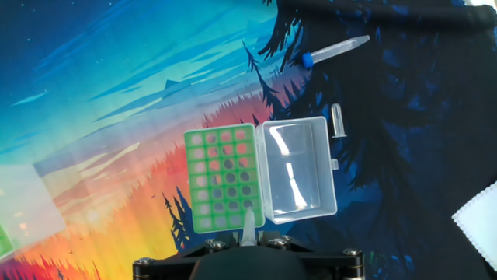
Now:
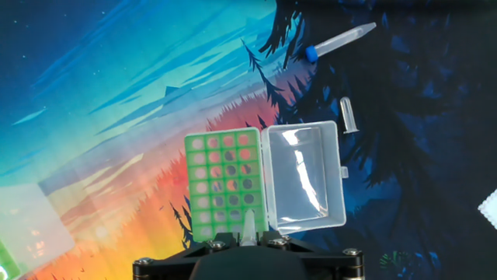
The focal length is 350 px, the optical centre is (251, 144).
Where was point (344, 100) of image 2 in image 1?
[335, 106]
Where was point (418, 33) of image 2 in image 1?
[408, 48]
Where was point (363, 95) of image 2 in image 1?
[353, 103]
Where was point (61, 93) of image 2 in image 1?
[63, 78]
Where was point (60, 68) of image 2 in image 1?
[64, 53]
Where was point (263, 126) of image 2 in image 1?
[257, 123]
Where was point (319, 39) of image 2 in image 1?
[316, 46]
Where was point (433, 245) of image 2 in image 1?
[408, 248]
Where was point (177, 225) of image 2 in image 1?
[167, 215]
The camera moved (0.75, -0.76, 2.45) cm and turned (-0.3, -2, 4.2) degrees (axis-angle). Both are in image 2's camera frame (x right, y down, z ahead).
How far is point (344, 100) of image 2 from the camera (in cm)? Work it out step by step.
Match in image 1: (335, 106)
Lens distortion: small
With the camera's turn undone = (335, 106) rotated by (0.3, 2, -4.2) degrees = (345, 97)
Shift in y = 97 - 100 = -3 px, too small to triangulate
Estimated depth ≈ 51.5 cm
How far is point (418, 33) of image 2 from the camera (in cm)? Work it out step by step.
Match in image 1: (408, 48)
Lens distortion: small
With the camera's turn undone = (408, 48) rotated by (0.3, 2, -4.2) degrees = (415, 33)
Shift in x = 415 - 418 = -3 px, too small to triangulate
Estimated depth ≈ 50.7 cm
